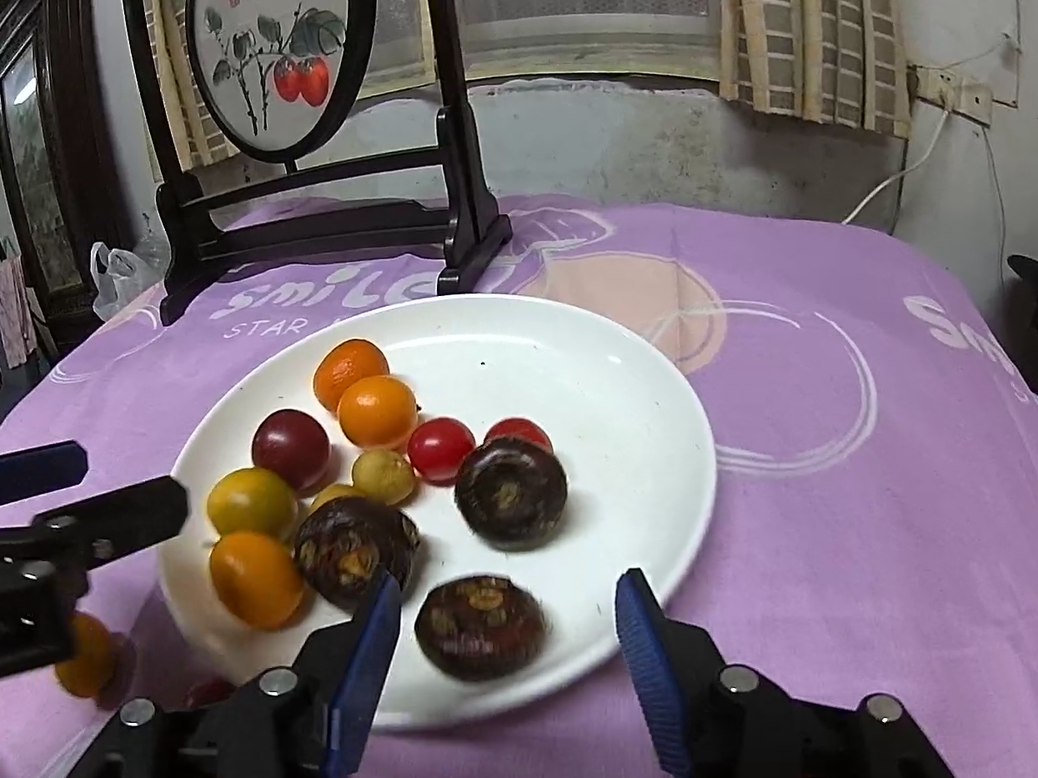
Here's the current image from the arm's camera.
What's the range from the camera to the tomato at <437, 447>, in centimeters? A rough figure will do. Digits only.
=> 22
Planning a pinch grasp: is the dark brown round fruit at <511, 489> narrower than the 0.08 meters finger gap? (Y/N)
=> Y
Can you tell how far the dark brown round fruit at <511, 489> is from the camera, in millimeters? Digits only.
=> 188
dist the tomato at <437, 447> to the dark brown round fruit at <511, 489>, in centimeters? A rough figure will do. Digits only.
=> 5
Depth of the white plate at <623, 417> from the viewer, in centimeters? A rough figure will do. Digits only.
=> 24
